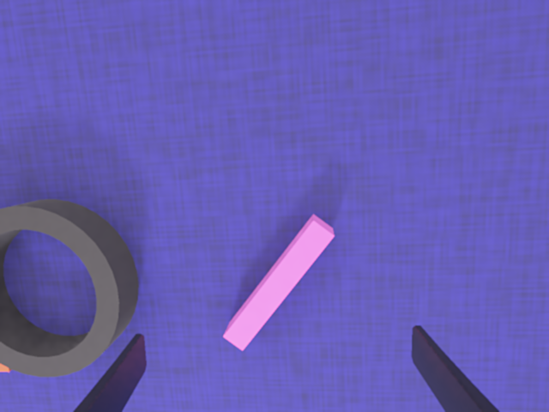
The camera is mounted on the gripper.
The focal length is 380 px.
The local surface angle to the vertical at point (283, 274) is 90 degrees.
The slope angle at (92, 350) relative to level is 0 degrees.
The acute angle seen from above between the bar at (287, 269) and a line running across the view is 54 degrees.
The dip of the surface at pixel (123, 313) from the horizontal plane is 90 degrees.
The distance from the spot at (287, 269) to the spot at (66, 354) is 137mm.
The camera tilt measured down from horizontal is 78 degrees.
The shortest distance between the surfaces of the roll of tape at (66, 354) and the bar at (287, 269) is 58mm.
